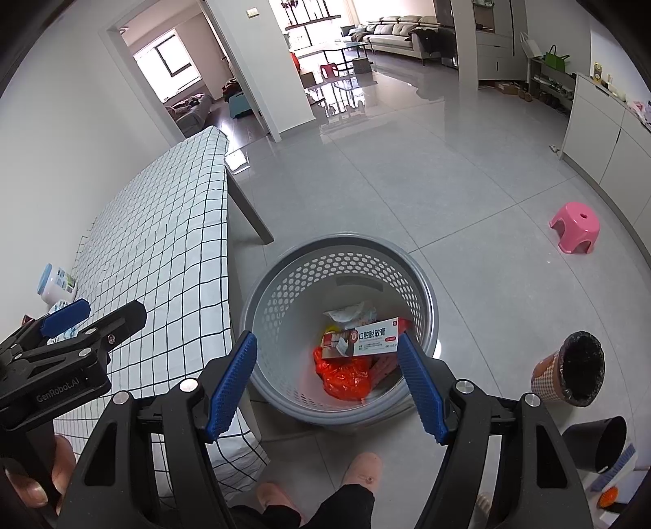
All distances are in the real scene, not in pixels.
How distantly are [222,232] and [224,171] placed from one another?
27.1cm

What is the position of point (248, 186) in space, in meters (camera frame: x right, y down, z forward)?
(-0.615, -0.719, 1.818)

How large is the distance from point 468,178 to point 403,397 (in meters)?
1.534

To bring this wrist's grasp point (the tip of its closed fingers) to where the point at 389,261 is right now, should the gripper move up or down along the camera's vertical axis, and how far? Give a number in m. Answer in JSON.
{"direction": "up", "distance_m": 0.060}

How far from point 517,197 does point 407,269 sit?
4.643ft

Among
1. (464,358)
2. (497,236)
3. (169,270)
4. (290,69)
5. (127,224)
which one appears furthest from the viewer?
(290,69)

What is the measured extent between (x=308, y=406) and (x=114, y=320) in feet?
0.800

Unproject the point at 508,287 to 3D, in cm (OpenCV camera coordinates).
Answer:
(83.4, 4.5, 92.2)

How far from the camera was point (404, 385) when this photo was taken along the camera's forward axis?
0.243 metres

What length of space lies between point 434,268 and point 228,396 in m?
1.134

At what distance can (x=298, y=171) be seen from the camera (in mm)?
1739

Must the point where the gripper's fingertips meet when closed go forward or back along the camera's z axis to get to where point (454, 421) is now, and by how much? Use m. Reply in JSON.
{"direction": "back", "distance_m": 0.067}

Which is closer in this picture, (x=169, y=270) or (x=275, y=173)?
(x=169, y=270)

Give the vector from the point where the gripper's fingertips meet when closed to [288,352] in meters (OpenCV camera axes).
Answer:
(-0.071, 0.100, 0.312)

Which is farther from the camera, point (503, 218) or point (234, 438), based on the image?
point (503, 218)

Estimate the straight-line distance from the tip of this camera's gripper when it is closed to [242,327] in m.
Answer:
0.238

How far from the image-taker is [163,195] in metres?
0.605

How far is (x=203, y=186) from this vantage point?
1.775 ft

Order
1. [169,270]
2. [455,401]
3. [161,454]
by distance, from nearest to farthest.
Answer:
[455,401], [161,454], [169,270]

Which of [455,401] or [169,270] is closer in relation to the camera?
[455,401]

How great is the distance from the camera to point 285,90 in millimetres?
1720

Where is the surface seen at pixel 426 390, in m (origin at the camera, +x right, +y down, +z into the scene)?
(0.036, 0.041, 0.080)

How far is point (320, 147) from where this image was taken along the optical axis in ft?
6.112

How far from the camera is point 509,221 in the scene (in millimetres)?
1078

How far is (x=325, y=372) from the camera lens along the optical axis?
0.487 meters

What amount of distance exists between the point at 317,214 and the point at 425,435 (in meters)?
1.260

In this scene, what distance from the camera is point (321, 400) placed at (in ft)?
1.292
